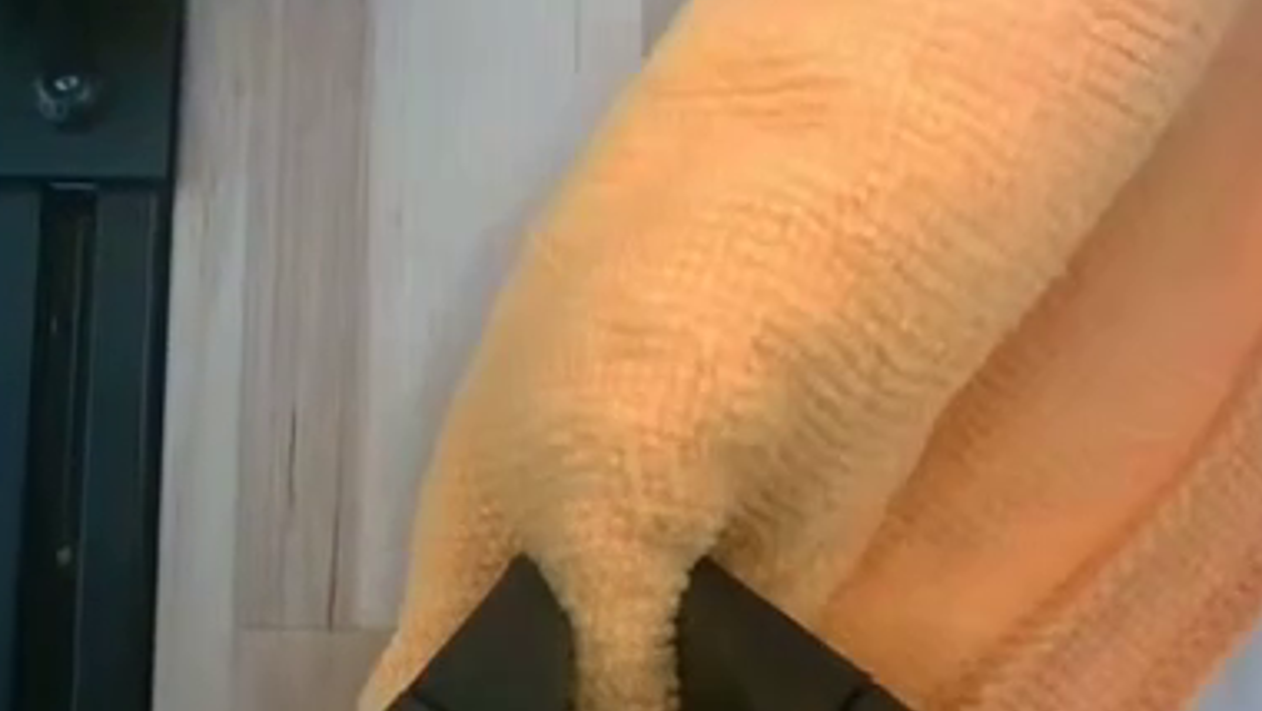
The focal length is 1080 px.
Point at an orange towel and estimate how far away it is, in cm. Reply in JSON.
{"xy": [1007, 287], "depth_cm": 9.9}
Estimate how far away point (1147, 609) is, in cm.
10.8
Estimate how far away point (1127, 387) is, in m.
0.112
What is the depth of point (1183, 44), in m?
0.100
